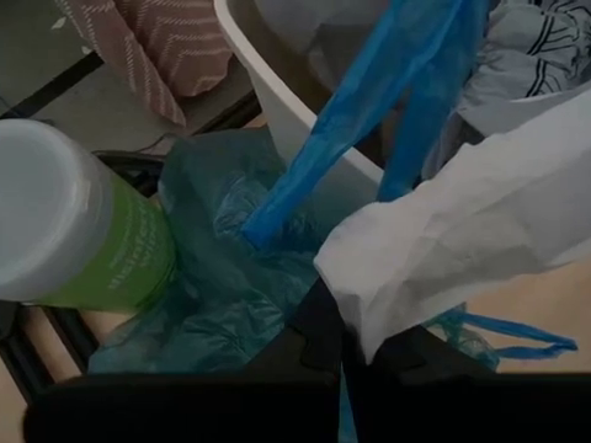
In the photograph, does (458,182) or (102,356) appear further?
(102,356)

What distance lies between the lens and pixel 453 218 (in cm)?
7.8

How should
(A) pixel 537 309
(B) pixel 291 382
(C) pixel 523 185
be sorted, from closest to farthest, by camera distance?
(B) pixel 291 382 < (C) pixel 523 185 < (A) pixel 537 309

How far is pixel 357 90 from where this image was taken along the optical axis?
0.105m

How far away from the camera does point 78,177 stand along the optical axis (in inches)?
9.16

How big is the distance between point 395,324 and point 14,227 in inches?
9.13

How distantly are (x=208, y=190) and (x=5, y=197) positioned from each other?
132 millimetres

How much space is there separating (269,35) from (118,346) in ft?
0.920

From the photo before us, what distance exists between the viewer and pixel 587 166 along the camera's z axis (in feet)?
0.245

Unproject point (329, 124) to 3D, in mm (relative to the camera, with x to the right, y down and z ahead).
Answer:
(9, -26, 107)

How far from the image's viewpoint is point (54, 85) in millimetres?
1372

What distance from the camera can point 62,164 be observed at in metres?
0.235

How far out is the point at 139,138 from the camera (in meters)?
1.288

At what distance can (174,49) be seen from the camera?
3.431 feet

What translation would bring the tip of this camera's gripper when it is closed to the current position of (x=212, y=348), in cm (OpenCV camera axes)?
(-7.7, 7.8, 19.7)

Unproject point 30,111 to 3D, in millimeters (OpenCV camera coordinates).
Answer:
(-886, -368, 1348)

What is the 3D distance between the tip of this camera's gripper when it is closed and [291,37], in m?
0.120

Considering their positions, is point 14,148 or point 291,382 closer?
point 291,382

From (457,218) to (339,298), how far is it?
2.9 centimetres

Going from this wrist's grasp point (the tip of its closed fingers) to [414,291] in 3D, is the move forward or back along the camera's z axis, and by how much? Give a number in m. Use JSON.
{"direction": "back", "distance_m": 0.029}

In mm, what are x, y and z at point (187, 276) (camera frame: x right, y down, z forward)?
(-92, 47, 345)

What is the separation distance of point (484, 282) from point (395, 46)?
0.064 metres

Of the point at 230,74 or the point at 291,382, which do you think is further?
the point at 230,74

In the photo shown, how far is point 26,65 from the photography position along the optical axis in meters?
1.405

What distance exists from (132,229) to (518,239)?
253mm

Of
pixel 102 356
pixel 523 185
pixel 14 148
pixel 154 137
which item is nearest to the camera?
pixel 523 185

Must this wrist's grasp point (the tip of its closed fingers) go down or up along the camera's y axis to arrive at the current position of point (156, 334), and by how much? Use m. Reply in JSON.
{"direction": "down", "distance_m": 0.074}
